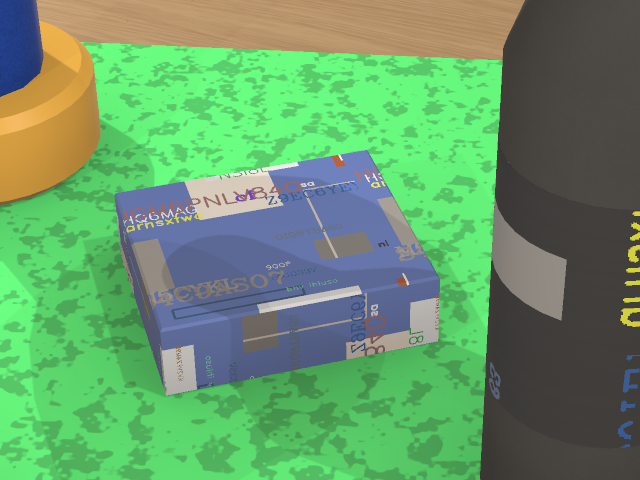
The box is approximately 92 mm in width.
